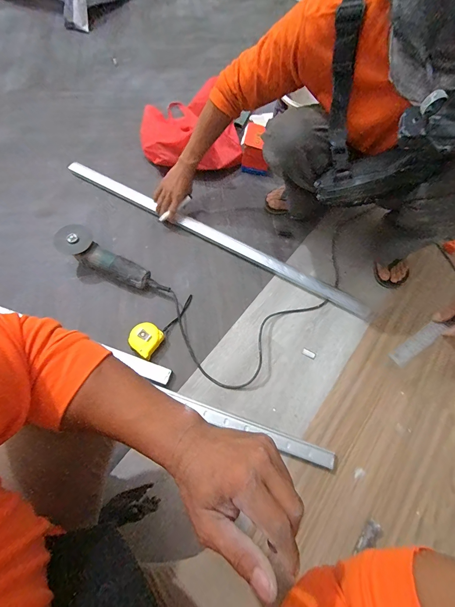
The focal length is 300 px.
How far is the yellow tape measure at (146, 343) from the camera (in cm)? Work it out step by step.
Endpoints: (156, 325), (135, 353)
Physical span ≈ 9.0 cm
Span in pixels = √((156 − 135)² + (353 − 325)²) = 35 px
Depth = focal length × physical span ÷ span in pixels = 300 × 9.0 ÷ 35 = 77.1 cm
